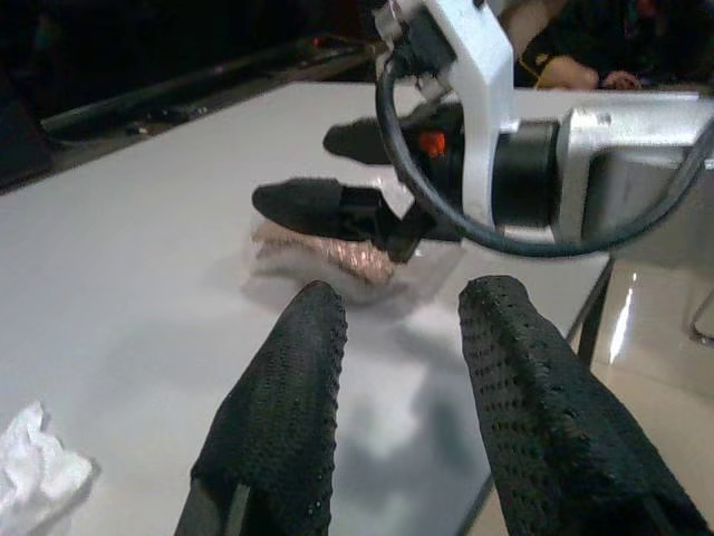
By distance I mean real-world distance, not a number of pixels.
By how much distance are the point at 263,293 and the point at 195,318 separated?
4.8 centimetres

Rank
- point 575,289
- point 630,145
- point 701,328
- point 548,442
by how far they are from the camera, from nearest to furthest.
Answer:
point 548,442, point 630,145, point 575,289, point 701,328

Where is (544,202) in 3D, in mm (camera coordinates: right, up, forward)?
(73, 26, 176)

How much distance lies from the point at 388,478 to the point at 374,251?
0.429ft

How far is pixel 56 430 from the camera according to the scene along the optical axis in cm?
23.7

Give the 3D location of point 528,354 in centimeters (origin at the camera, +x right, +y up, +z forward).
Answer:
(2.5, -1.3, 6.8)

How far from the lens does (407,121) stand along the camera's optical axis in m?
0.186

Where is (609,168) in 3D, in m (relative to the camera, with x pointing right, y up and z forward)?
(0.086, 0.034, 0.153)

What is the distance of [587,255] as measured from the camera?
4.99 inches

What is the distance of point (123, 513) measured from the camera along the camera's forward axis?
0.192m

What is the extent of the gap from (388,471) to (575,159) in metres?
0.144

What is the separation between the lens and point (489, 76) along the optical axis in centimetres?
15.5

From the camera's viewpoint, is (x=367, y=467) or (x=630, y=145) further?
(x=367, y=467)

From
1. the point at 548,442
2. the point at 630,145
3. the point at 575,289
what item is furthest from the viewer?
the point at 575,289

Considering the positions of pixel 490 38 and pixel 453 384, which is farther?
pixel 453 384

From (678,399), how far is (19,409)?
1.107 metres

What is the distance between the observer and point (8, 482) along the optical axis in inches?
8.02

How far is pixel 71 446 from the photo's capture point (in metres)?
0.226

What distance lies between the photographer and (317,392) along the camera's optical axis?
0.218 feet

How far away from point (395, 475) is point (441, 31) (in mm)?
171

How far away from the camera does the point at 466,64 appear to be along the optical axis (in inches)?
5.97

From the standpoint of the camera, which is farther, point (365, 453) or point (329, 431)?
point (365, 453)

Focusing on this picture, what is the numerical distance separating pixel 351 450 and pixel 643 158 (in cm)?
16.2
